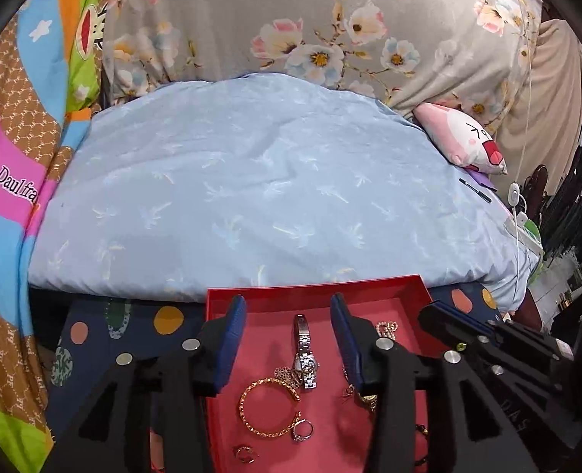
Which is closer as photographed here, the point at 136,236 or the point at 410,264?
the point at 136,236

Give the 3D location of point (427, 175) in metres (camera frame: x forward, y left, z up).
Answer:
(0.528, -0.358, 0.159)

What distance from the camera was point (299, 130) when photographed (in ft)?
1.733

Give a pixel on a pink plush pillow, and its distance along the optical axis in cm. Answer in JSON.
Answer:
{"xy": [461, 144], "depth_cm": 63.5}

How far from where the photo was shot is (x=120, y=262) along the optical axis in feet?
0.691

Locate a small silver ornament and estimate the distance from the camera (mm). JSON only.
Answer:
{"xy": [287, 373], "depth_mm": 202}

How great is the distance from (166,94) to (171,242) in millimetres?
645

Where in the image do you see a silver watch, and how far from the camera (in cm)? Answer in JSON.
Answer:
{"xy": [305, 351], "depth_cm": 21.6}

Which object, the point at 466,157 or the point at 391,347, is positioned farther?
the point at 466,157

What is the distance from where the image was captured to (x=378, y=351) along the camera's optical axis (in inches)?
2.87

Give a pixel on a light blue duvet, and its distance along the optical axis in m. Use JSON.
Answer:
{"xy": [272, 196], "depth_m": 0.331}

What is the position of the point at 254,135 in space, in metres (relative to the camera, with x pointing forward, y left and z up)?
(0.467, 0.076, 0.216)

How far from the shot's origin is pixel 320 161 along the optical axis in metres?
0.433

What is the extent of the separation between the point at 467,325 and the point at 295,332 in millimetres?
172

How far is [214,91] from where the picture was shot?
64.8cm

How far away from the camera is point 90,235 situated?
8.69 inches

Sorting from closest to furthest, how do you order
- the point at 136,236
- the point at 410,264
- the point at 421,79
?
the point at 136,236, the point at 410,264, the point at 421,79

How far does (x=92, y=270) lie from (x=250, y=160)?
0.302m

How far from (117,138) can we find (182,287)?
1.412 feet

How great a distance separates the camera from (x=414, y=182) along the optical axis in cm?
47.1

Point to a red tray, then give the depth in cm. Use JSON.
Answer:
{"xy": [317, 293], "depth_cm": 23.5}

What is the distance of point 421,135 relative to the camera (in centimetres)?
77.2

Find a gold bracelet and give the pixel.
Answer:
(266, 408)
